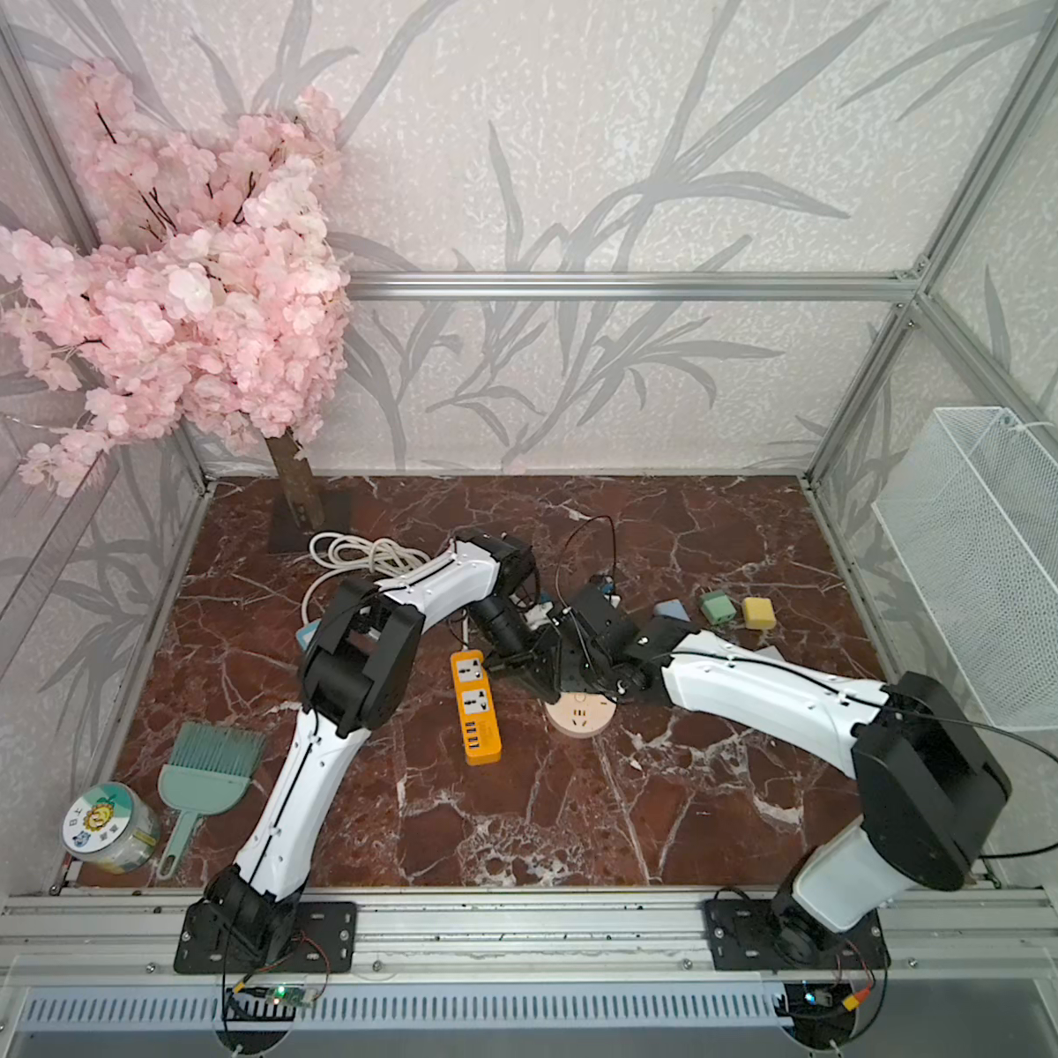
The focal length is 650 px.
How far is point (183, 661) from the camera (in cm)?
98.6
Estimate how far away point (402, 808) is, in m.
0.848
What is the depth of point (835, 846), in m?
0.587
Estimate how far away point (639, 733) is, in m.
0.914
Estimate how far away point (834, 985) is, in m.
0.734
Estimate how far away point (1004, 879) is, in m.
0.836
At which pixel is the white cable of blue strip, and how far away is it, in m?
(340, 553), 1.098 m
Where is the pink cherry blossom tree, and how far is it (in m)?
(207, 299), 0.590 m
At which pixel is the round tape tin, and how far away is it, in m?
(113, 827), 0.752 m
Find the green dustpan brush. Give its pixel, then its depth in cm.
(210, 769), 87.5 cm
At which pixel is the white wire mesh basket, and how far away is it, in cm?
(1045, 607), 63.1 cm
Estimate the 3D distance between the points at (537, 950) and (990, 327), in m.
0.979
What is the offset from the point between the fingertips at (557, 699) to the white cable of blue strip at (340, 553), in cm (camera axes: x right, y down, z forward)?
-34.4, -19.7, 19.5
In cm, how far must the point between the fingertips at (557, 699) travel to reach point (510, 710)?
7.5
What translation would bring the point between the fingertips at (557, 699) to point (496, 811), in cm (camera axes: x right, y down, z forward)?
-8.6, 13.0, -5.8
